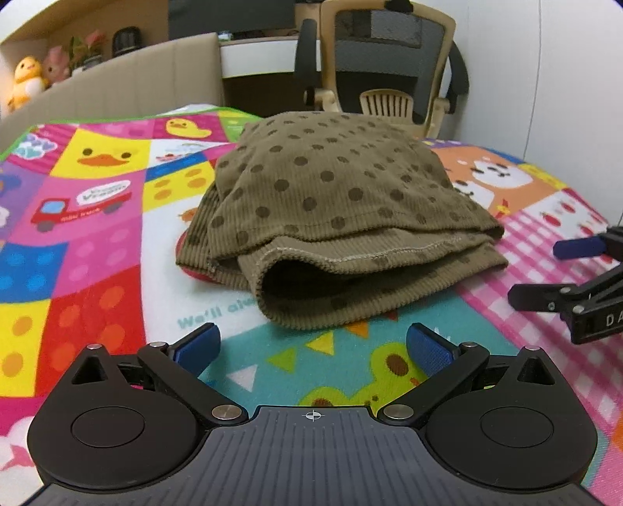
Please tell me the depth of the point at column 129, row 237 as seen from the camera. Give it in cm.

24.4 cm.

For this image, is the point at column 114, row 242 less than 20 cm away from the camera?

No.

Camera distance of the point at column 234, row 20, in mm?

1074 mm.

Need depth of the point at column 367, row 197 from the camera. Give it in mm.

194 mm.

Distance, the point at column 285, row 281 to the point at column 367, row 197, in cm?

7.9 cm.

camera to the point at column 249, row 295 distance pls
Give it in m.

0.182 m.

